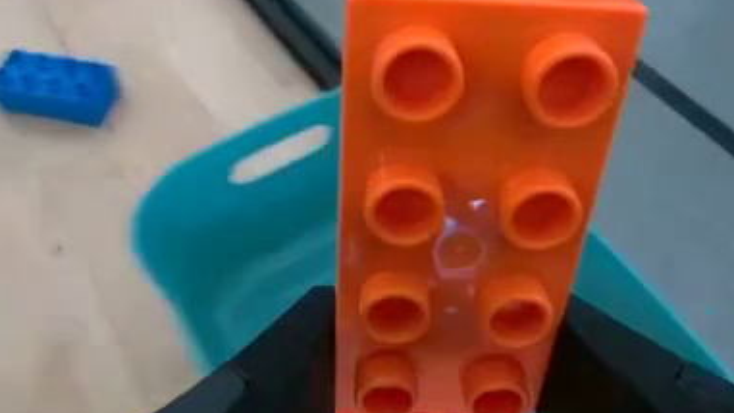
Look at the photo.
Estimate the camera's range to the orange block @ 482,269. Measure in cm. 8.1
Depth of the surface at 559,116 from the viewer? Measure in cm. 6.7
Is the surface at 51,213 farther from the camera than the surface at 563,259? Yes.
